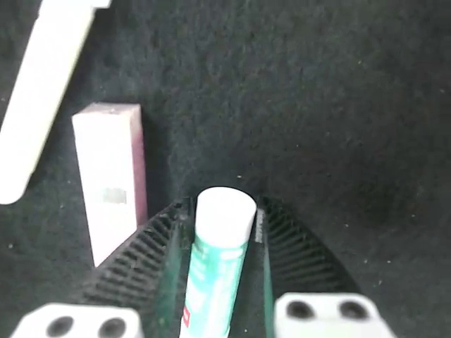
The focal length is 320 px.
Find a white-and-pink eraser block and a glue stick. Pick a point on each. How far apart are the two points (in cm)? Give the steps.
White-and-pink eraser block: at (107, 128), depth ≈ 9.5 cm
Glue stick: at (226, 209), depth ≈ 11.3 cm
Offset across the image ≈ 4.4 cm
Depth offset = 11.3 - 9.5 = 1.8 cm
Total distance = sqrt(offset across the image^2 + depth offset^2) = sqrt(4.4^2 + 1.8^2) = 4.8 cm
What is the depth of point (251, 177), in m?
0.114
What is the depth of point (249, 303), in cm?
15.2
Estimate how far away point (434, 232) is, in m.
0.121
